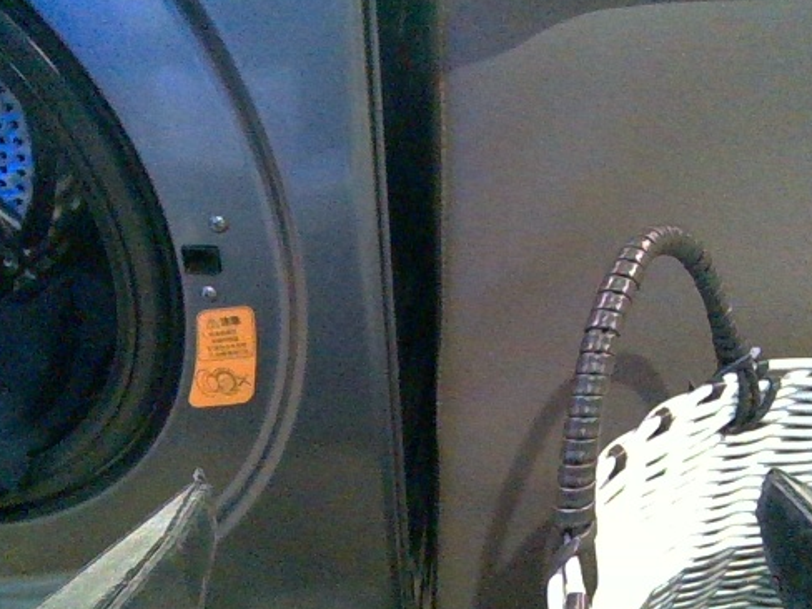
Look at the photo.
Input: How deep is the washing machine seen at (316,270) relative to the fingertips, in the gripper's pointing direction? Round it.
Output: 0.21 meters
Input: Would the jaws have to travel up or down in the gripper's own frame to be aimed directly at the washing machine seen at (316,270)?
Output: Down
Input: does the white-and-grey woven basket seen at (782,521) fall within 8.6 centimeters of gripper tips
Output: Yep
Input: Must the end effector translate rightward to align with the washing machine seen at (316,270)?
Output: Nope
